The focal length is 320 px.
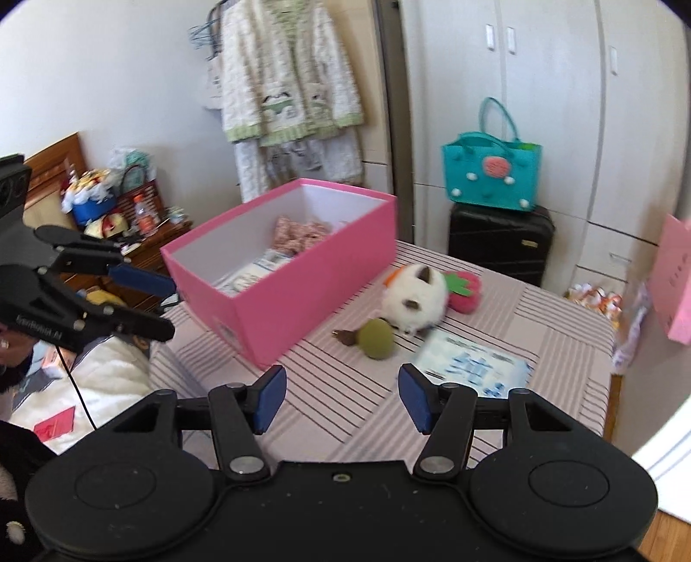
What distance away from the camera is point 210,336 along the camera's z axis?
419mm

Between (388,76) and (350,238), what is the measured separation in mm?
755

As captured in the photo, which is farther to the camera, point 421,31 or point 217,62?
point 217,62

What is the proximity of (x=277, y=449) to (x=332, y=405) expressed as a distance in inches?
2.87

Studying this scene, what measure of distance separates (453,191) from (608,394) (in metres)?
0.848

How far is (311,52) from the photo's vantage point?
982mm

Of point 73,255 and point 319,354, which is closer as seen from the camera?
point 73,255

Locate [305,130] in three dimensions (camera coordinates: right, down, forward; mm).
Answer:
(-131, -638, 1089)

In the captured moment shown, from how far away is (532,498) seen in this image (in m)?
0.041

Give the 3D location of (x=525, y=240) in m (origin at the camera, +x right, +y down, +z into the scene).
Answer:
(0.572, -0.187, 0.873)

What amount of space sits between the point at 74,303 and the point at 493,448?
0.350 metres

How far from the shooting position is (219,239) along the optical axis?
1.571ft

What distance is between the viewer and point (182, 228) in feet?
3.915

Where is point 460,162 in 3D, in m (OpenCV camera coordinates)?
(0.372, -0.430, 0.893)

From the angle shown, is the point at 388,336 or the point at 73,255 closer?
the point at 73,255

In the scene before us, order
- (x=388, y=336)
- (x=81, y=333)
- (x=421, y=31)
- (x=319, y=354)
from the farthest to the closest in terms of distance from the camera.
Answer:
1. (x=421, y=31)
2. (x=319, y=354)
3. (x=388, y=336)
4. (x=81, y=333)

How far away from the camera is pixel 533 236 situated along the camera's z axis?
853 mm

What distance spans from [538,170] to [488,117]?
0.251m

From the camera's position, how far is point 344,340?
1.266 feet

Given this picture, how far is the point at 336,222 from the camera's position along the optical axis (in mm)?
559

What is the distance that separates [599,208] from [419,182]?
723 mm

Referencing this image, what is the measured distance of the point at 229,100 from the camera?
906 millimetres

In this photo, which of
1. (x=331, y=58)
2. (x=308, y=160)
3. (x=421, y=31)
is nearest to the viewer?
(x=421, y=31)
